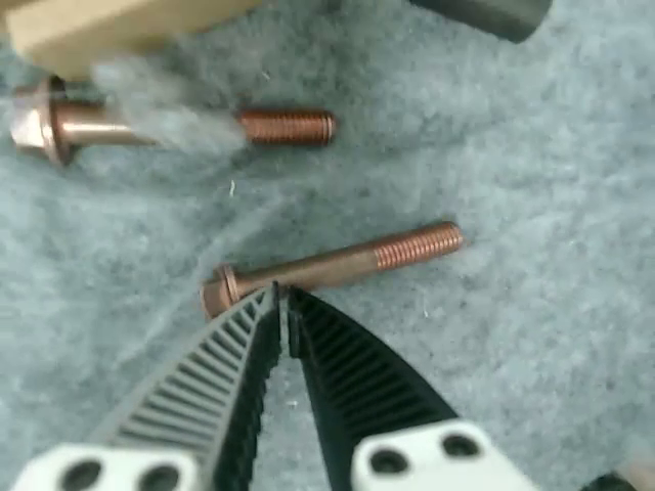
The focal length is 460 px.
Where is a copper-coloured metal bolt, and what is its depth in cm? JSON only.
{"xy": [334, 265], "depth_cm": 12.8}
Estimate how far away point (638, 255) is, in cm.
14.5
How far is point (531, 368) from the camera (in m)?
0.14
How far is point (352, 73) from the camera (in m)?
0.12
